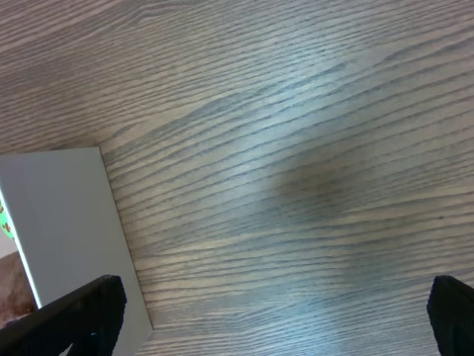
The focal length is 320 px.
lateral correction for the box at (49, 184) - Left
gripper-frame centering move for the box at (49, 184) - Left 15.8 cm / down 2.7 cm
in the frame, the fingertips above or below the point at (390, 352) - Above
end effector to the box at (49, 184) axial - 13.0 cm
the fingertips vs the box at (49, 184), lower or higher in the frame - Lower
